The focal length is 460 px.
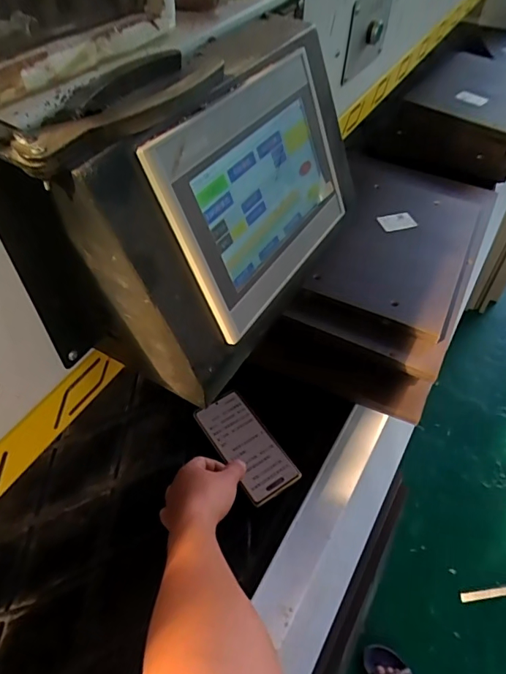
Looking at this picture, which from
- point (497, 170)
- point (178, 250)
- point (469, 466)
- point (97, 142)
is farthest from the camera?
point (469, 466)

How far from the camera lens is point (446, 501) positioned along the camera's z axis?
4.812 ft

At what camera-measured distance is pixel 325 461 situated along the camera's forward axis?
0.665m

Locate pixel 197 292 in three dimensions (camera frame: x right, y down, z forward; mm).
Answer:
(-38, -31, 318)

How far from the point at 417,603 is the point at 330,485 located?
906 mm

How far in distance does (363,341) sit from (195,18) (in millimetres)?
432

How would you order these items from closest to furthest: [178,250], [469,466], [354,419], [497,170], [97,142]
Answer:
[97,142] < [178,250] < [354,419] < [497,170] < [469,466]

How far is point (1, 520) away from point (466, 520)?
4.408 ft

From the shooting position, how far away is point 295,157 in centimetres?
37.8

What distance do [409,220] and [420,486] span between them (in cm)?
100.2

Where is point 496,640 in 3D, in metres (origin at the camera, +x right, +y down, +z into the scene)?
(0.649, 0.811, 1.229)

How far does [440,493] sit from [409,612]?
0.372m

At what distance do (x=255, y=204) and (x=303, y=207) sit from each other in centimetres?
6.6

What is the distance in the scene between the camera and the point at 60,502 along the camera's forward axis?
59.0 centimetres

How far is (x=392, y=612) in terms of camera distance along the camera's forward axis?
127.3 centimetres

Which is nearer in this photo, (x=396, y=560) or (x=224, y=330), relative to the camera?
(x=224, y=330)

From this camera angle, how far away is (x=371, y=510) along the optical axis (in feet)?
2.400

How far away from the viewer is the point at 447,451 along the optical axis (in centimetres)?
159.2

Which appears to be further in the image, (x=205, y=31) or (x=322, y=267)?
(x=322, y=267)

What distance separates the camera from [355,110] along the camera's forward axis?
29.33 inches

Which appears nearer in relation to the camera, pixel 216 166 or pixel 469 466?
pixel 216 166

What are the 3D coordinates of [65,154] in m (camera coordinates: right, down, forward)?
(-0.097, -0.094, 0.238)

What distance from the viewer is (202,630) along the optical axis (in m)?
0.277
